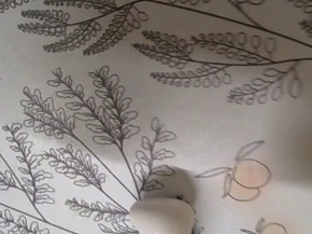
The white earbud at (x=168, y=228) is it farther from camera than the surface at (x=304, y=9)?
yes
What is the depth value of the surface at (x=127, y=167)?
4.4 inches
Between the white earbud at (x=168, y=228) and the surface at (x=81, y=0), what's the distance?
2.4 inches
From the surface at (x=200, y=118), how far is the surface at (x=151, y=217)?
1.1 inches
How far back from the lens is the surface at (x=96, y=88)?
4.0 inches
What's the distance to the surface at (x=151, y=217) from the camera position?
4.3 inches
